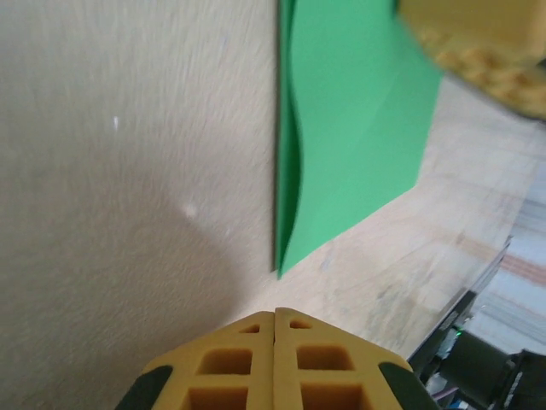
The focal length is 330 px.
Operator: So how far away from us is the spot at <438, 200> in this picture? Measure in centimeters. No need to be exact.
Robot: That's 20cm.
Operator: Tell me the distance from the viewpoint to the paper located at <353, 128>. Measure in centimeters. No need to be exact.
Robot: 11cm.
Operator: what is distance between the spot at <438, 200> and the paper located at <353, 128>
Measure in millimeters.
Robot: Around 120mm, point to point.
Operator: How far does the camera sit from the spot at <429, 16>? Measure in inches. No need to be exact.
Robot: 4in or so.
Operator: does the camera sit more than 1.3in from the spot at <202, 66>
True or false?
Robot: true
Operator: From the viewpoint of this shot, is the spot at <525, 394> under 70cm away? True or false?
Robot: true
